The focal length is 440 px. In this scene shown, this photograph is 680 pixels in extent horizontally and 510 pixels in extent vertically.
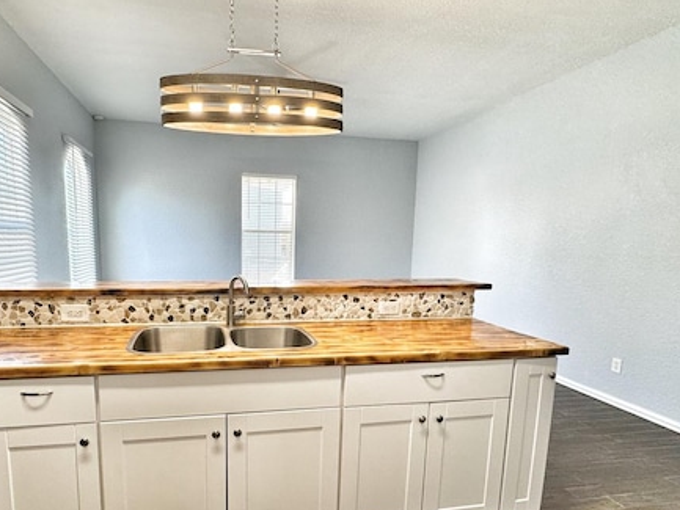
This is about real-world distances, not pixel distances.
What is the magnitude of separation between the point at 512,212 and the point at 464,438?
3.49 m

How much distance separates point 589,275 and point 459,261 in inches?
79.9

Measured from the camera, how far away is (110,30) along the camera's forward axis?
3024 millimetres

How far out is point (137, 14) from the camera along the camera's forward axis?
2.83m

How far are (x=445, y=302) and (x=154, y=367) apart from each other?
1533mm

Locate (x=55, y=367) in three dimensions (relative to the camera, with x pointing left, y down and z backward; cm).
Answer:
(93, 37, -128)

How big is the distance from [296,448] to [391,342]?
0.57 metres

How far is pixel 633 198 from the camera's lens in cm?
361

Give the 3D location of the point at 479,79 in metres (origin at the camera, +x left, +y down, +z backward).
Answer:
(-1.21, -1.56, -4.33)

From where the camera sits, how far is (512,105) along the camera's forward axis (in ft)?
16.3

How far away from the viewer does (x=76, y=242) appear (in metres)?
4.23

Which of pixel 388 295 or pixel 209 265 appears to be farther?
pixel 209 265

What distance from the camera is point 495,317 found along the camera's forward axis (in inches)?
199

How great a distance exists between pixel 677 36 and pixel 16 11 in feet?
14.2

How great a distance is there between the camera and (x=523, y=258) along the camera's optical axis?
4670 mm

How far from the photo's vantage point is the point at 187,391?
4.72 feet

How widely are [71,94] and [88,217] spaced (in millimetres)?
1323

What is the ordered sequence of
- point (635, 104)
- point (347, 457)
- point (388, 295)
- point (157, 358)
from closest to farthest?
point (157, 358), point (347, 457), point (388, 295), point (635, 104)

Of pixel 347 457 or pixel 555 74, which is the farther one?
pixel 555 74

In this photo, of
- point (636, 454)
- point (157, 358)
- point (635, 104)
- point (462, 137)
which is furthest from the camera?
point (462, 137)

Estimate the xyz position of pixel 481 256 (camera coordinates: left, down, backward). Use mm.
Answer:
(-1598, 53, -5397)

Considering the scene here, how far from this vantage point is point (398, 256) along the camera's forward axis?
6.96 metres
